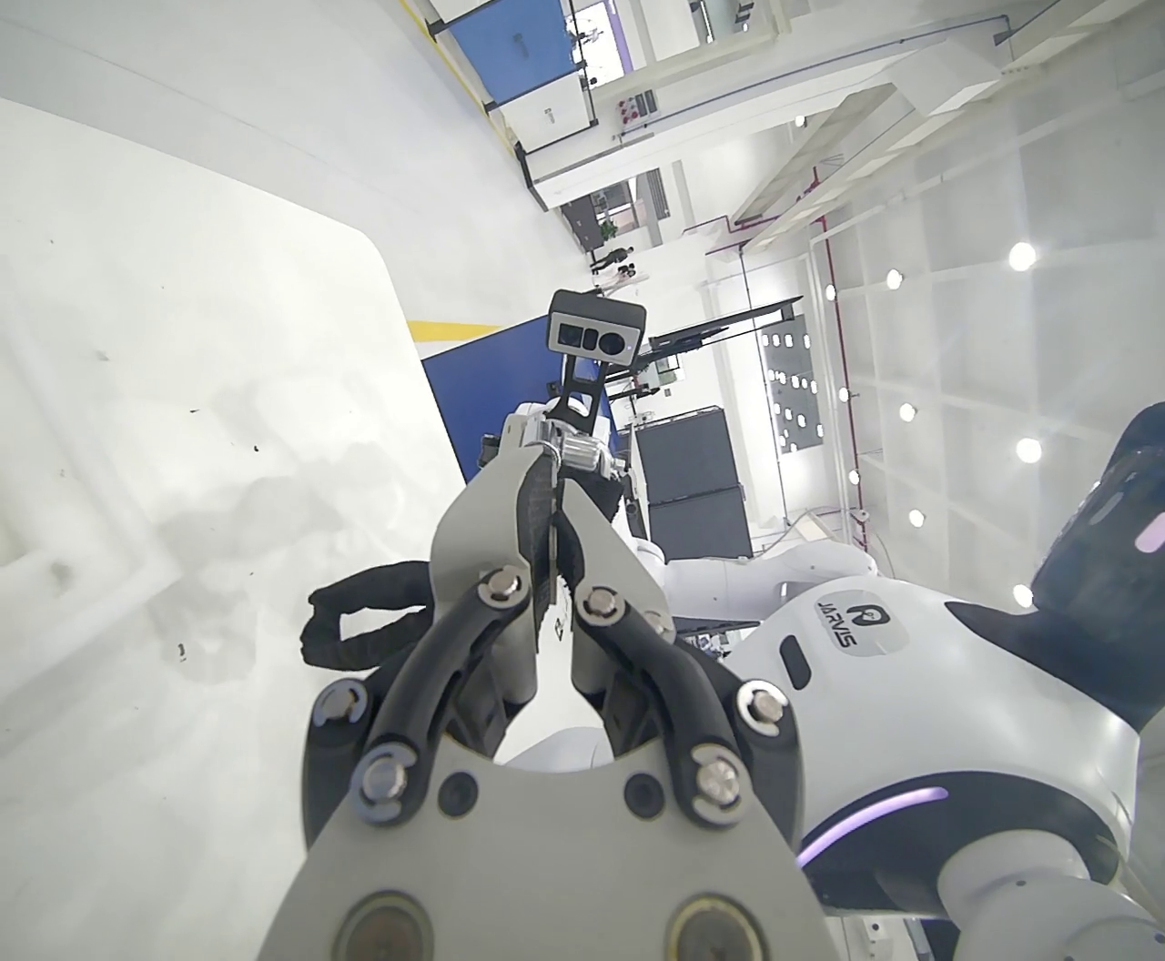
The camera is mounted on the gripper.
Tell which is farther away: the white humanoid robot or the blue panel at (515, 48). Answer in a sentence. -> Between the white humanoid robot and the blue panel at (515, 48), the greater distance from the camera belongs to the blue panel.
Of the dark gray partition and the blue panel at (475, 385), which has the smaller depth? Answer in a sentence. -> Comparing how far the dark gray partition and the blue panel at (475, 385) are from the camera, the nearer is the blue panel.
